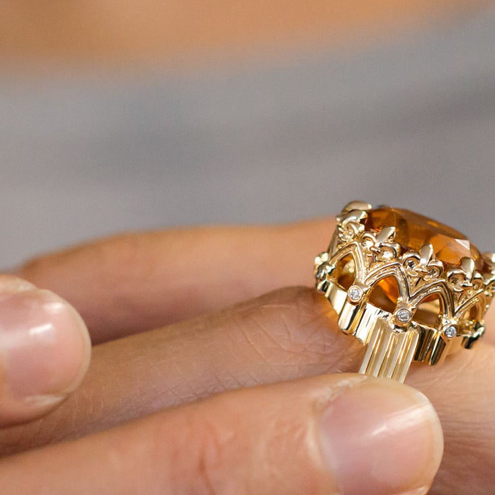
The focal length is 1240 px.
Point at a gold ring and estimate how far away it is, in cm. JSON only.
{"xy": [405, 287], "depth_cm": 13.0}
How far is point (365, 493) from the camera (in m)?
0.119
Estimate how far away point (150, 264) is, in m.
0.161
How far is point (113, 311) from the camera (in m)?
0.161
